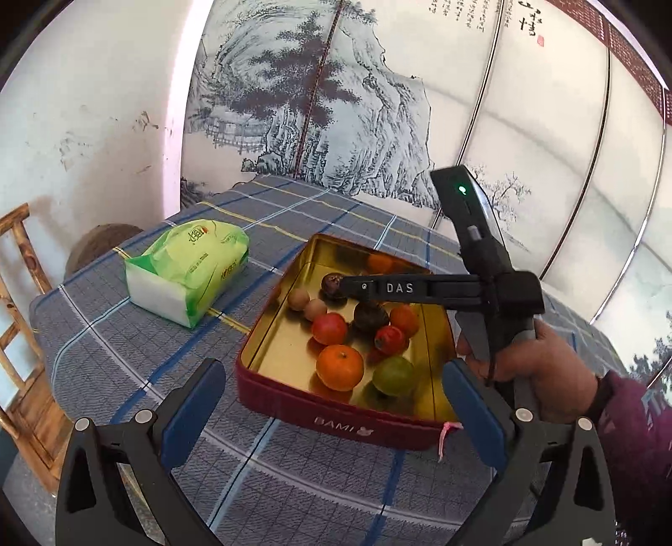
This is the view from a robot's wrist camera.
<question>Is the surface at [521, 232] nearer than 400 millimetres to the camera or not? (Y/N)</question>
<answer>N</answer>
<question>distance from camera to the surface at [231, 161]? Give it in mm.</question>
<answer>789 millimetres</answer>
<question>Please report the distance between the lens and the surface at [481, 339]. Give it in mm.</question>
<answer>164 millimetres</answer>
